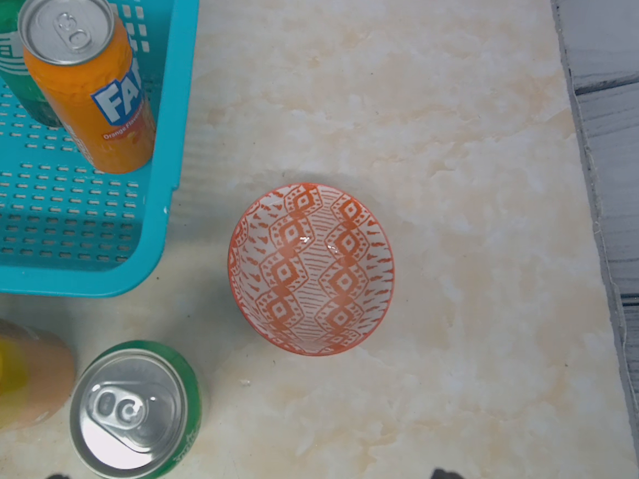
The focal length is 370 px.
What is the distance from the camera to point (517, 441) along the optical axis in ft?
1.01

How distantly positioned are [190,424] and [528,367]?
285mm

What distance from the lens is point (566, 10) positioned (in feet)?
1.54

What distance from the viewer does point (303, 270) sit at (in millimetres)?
299

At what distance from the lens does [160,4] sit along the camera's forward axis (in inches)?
11.33

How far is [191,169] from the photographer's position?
0.31 metres

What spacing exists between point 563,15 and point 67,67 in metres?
0.50

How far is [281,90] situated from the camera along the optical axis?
35.9 centimetres

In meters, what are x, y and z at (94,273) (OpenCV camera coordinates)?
(-0.117, 0.016, 0.174)

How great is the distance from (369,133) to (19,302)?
0.33 metres

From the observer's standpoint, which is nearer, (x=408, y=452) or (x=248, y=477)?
(x=248, y=477)

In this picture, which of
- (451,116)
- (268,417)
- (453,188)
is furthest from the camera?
(451,116)

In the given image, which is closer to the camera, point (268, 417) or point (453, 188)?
point (268, 417)

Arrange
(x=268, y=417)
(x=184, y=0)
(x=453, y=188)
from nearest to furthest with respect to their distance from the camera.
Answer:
(x=184, y=0) < (x=268, y=417) < (x=453, y=188)

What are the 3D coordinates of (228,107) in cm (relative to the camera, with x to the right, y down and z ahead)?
(-8.7, -11.3, 34.1)

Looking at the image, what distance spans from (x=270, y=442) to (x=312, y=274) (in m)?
0.12

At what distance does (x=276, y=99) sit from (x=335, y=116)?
57mm

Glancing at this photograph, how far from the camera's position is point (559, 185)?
396 mm

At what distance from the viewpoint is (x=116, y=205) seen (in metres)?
0.28

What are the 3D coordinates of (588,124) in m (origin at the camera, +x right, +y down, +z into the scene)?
(0.260, -0.104, 0.431)

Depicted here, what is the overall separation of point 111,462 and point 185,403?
0.132 feet

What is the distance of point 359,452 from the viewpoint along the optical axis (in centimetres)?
27.7

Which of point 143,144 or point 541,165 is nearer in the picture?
point 143,144
